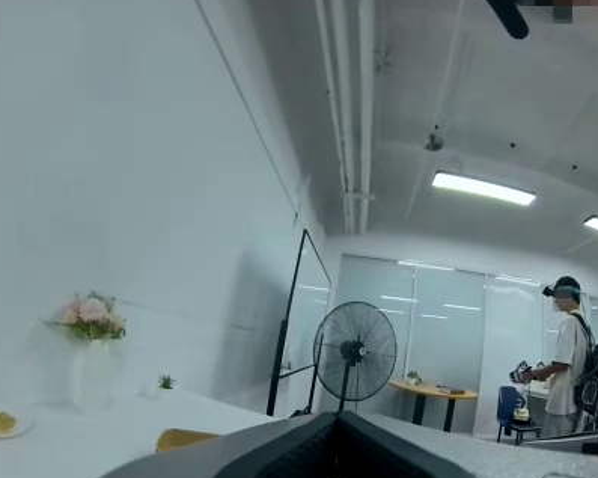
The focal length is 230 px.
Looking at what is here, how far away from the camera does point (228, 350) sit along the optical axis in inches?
46.53

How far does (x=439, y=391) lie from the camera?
162.7 centimetres

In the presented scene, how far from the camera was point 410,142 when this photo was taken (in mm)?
2673

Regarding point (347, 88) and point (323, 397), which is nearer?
point (347, 88)

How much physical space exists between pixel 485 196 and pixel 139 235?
13.066 feet

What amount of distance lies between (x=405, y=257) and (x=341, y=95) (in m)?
2.383

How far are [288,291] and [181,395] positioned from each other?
4.711 feet

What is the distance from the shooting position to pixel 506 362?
2.050m

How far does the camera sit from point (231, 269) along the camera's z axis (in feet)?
4.045

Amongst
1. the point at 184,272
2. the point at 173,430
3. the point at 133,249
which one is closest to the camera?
the point at 173,430

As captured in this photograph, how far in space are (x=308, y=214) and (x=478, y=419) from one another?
3.536 metres

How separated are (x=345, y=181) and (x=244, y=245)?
1545 millimetres

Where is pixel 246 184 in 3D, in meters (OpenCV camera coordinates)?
(-0.300, -0.311, 1.336)

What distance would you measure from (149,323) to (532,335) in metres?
4.329

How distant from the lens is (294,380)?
2361 millimetres

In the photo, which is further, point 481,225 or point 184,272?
point 481,225

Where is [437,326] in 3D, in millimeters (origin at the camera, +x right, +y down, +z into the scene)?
(1888, 1136, 2574)

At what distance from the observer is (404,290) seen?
9.606ft

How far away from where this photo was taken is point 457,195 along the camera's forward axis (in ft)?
9.963

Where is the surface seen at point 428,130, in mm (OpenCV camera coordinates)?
(1577, -1475, 2622)

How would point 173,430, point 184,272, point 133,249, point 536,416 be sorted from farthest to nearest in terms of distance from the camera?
point 536,416 → point 184,272 → point 133,249 → point 173,430

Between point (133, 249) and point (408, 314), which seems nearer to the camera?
point (133, 249)

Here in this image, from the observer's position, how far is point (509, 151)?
2.346m
